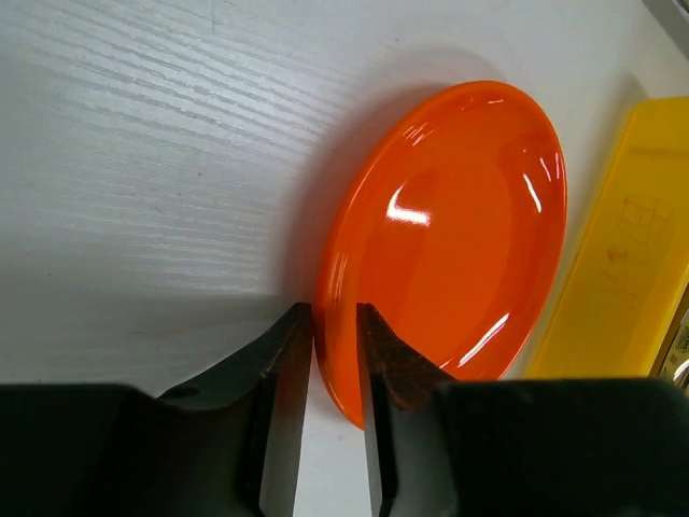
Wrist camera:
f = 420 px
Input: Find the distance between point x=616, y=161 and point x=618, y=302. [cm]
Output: 8.6 centimetres
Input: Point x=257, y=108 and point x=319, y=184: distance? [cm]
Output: 3.2 centimetres
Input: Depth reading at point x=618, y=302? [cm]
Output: 23.6 centimetres
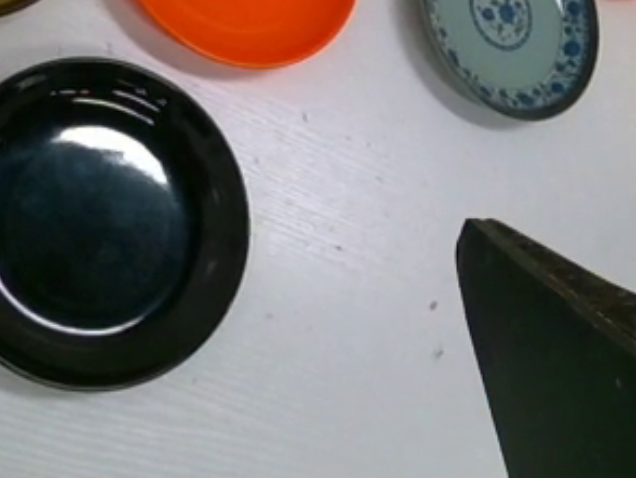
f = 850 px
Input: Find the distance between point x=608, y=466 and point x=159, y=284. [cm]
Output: 31.8 centimetres
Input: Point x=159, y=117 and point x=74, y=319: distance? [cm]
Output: 10.2 centimetres
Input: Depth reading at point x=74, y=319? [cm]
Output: 37.6 centimetres
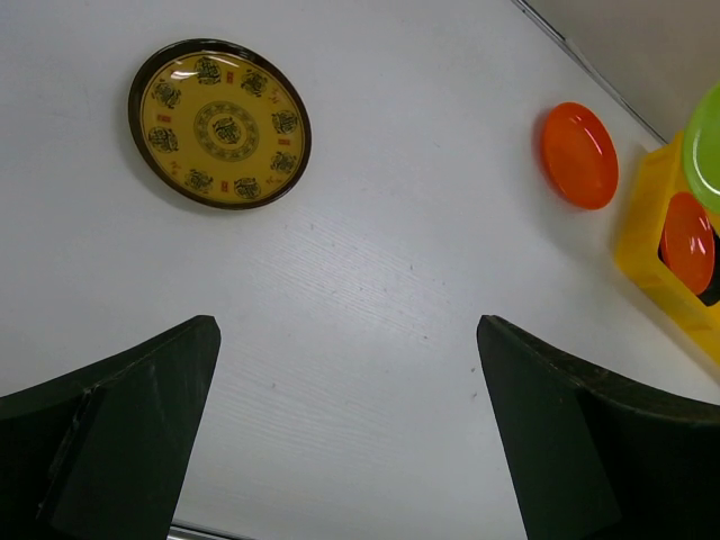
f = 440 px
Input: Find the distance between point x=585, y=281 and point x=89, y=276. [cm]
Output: 55.8 centimetres
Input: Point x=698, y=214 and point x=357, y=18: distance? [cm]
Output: 56.0 centimetres
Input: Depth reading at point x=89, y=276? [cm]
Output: 32.1 centimetres
